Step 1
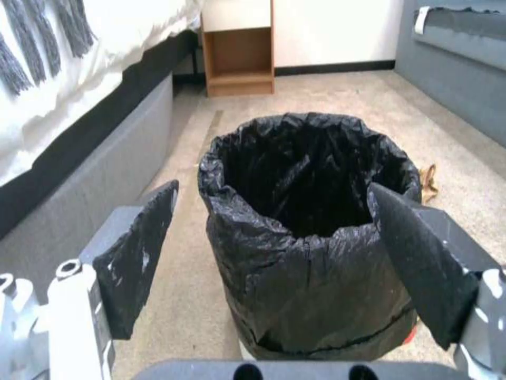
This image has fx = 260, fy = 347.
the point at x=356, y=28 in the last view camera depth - 1.61 m
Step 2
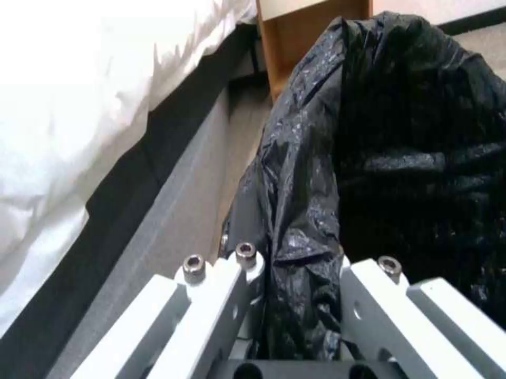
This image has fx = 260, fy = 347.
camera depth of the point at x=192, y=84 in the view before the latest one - 1.71 m
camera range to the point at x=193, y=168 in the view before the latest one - 0.92 m
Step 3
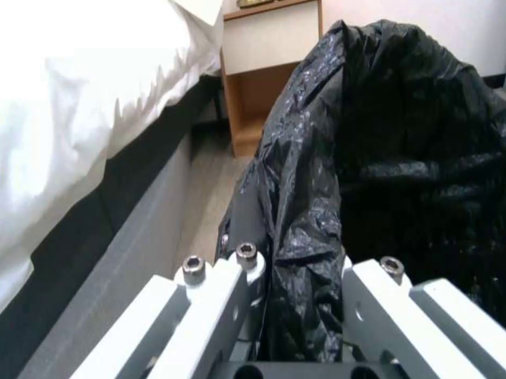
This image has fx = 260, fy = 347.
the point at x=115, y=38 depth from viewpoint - 0.44 m
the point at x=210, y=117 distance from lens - 1.41 m
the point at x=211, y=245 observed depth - 0.75 m
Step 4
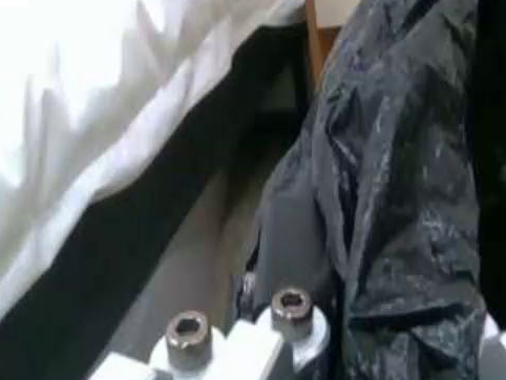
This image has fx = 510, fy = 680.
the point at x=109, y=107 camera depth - 0.36 m
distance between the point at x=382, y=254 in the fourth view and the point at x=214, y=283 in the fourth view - 0.72 m
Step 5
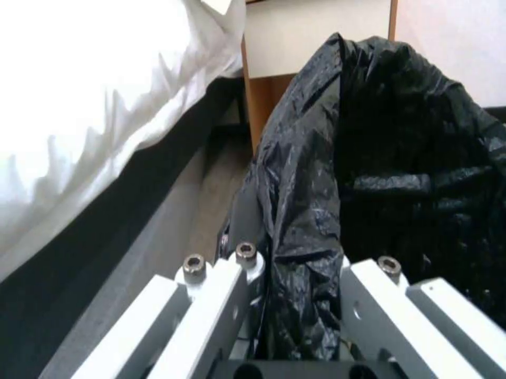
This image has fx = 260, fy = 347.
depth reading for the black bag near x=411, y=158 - 0.20 m
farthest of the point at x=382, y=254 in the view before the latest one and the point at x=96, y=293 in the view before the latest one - the point at x=96, y=293 in the view before the latest one
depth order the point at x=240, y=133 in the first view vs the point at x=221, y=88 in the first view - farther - the point at x=221, y=88 in the first view
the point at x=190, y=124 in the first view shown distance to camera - 1.21 m
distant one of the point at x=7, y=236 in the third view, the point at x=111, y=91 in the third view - the point at x=111, y=91 in the third view
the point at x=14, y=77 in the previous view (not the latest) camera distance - 0.29 m
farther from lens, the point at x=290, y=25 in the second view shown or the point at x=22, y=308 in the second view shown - the point at x=290, y=25 in the second view shown
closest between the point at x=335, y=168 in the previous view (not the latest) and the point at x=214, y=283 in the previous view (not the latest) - the point at x=335, y=168 in the previous view (not the latest)
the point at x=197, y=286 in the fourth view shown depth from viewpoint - 0.72 m
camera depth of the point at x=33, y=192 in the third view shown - 0.28 m
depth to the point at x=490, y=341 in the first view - 0.06 m
